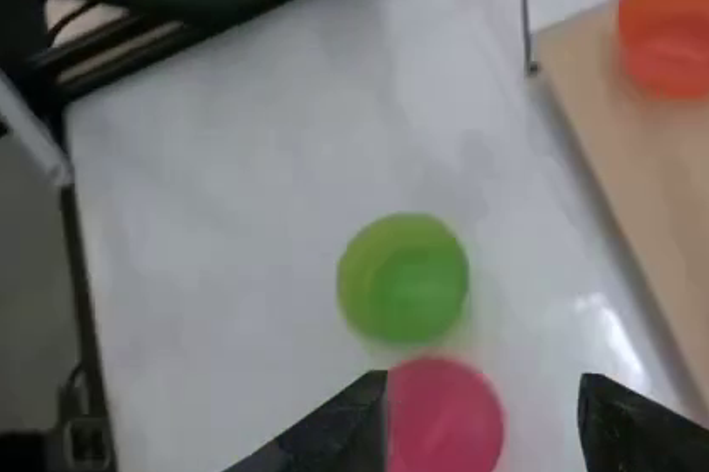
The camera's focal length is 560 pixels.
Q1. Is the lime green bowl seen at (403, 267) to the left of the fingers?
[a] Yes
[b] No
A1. a

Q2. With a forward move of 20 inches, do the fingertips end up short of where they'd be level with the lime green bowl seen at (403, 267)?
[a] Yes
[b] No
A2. b

